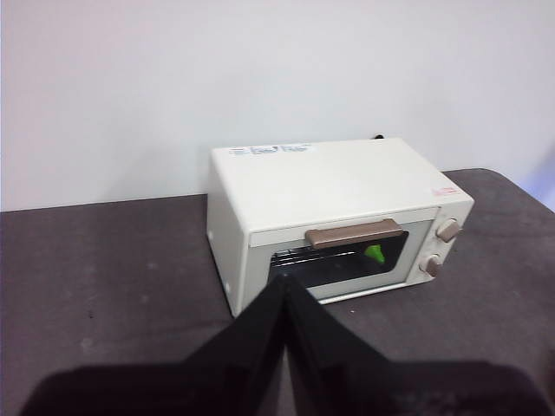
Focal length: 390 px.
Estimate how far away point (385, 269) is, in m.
0.641
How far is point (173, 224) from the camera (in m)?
0.780
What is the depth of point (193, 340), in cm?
57.5
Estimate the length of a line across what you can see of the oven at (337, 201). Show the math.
Real size ≈ 26.4 cm
Endpoints: (328, 142), (353, 297)
Size in pixels = √((353 − 328)² + (297 − 142)²) = 157 px
